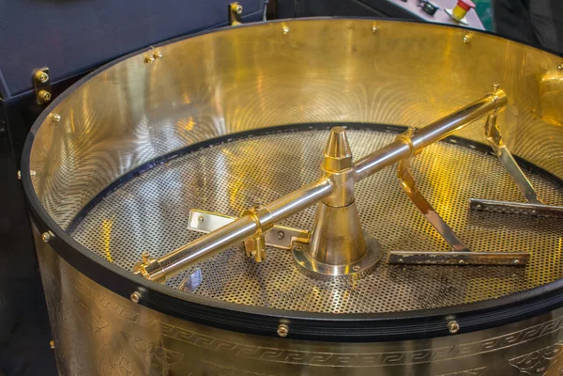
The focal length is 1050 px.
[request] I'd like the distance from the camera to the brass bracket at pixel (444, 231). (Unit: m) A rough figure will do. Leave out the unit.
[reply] 1.26
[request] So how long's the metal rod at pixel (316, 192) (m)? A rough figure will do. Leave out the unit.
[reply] 0.43
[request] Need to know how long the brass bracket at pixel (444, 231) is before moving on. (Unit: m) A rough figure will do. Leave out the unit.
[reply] 0.18
